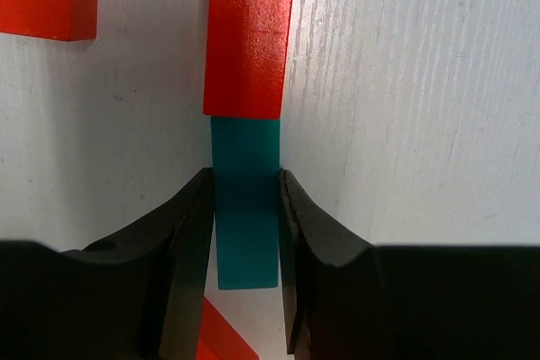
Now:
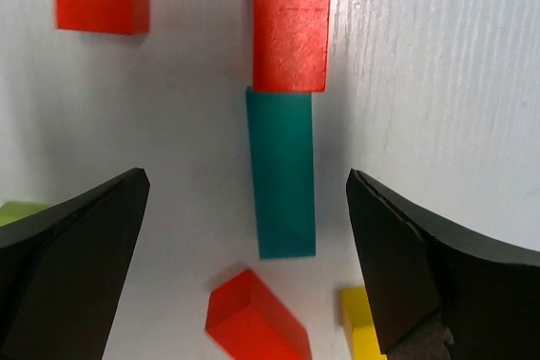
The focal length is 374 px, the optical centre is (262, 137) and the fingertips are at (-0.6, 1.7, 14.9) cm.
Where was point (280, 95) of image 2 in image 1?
[237, 119]
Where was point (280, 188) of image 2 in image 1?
[239, 214]
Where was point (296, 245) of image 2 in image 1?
[256, 274]
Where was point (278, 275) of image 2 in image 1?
[237, 305]
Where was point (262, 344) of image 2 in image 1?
out of view
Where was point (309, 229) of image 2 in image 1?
[271, 258]
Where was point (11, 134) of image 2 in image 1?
out of view
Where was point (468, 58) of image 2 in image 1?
[429, 81]
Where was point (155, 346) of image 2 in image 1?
out of view
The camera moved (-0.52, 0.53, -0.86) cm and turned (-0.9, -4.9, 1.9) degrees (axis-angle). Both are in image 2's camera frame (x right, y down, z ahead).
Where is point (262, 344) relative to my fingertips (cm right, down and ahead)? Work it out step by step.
Match in image 1: out of view, so can't triangulate
Depth ≈ 16.3 cm
Right of the camera = (x - centre x) · depth / focal length = (262 - 262) · 16.3 / 374 = 0.0 cm
Down from the camera = (y - centre y) · depth / focal length = (344 - 137) · 16.3 / 374 = 9.0 cm
From the fingertips = (right, down, depth) - fingertips = (0.0, 9.0, 16.3) - (-0.6, 1.7, 14.9) = (0.6, 7.3, 1.4) cm
Between the fingers? no
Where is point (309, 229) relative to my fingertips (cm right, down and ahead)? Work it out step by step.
Match in image 1: (271, 258)
Lens distortion: too large to triangulate
Depth ≈ 15.7 cm
Right of the camera = (x - centre x) · depth / focal length = (309 - 262) · 15.7 / 374 = 2.0 cm
Down from the camera = (y - centre y) · depth / focal length = (229 - 137) · 15.7 / 374 = 3.9 cm
From the fingertips = (right, down, depth) - fingertips = (2.0, 3.9, 15.7) - (-0.6, 1.7, 14.9) = (2.6, 2.2, 0.8) cm
Between the fingers? no
